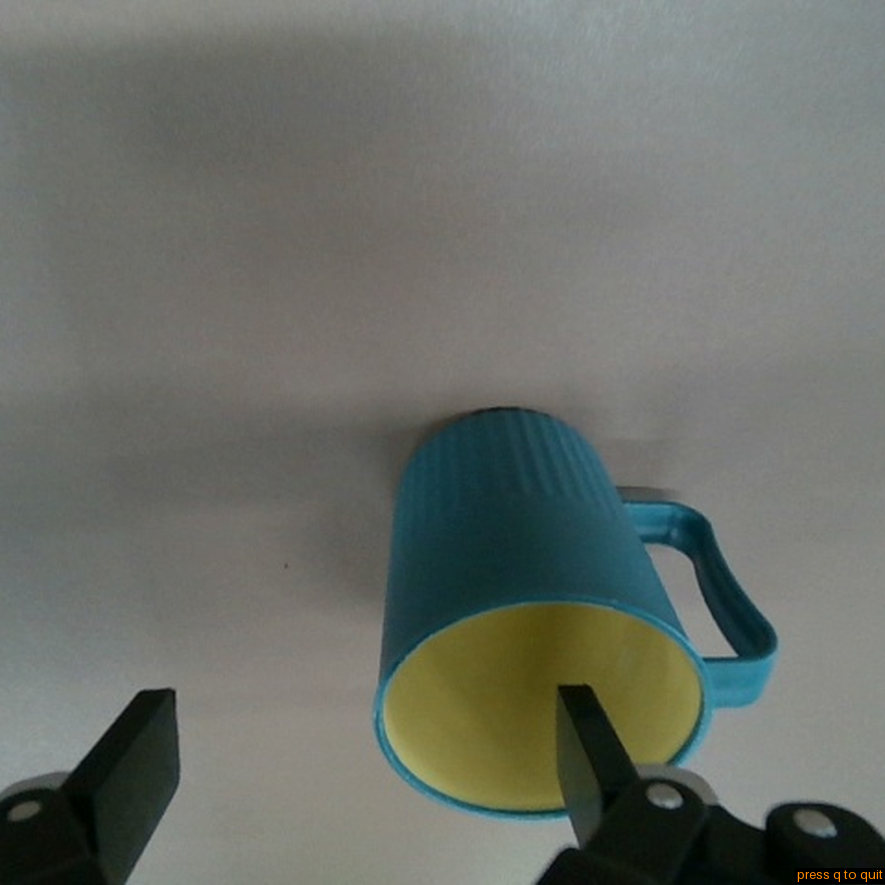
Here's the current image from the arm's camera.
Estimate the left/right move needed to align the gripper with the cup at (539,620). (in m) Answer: Right: 0.055 m.
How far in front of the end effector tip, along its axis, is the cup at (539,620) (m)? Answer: ~0.082 m.
